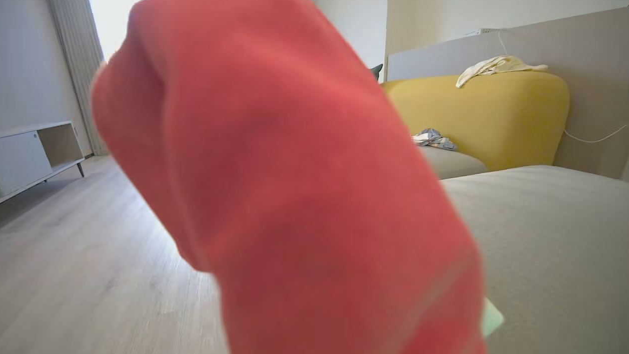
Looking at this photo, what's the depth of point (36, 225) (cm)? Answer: 133.3
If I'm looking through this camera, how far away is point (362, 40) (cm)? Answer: 236.2
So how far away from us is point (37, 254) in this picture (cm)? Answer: 106.4
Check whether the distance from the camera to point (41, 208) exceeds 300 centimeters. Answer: No.
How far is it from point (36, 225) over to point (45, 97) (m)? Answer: 1.697
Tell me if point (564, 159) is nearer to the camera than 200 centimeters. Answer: Yes.
